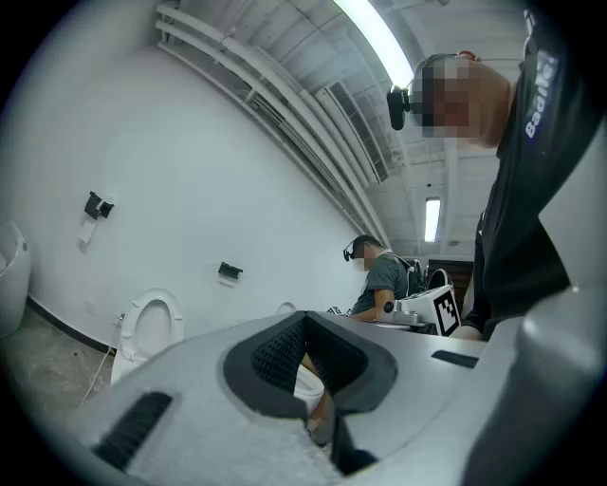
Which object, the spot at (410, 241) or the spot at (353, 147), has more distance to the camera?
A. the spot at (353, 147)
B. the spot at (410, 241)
B.
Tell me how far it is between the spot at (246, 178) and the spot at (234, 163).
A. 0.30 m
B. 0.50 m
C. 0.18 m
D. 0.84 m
C.
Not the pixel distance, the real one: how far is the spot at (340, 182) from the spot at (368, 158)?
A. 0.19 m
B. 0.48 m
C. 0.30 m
B.
